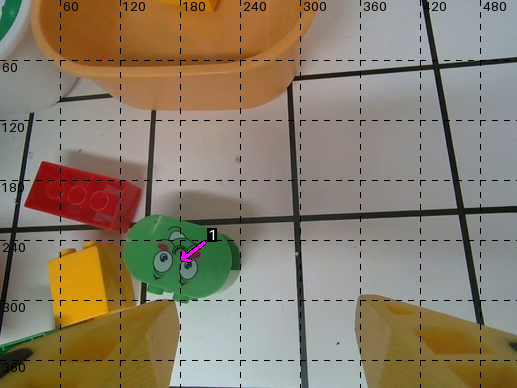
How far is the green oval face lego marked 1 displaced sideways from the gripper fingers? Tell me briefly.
Approximately 44 mm left.
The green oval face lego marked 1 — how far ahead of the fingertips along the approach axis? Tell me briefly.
72 mm in the pointing direction.
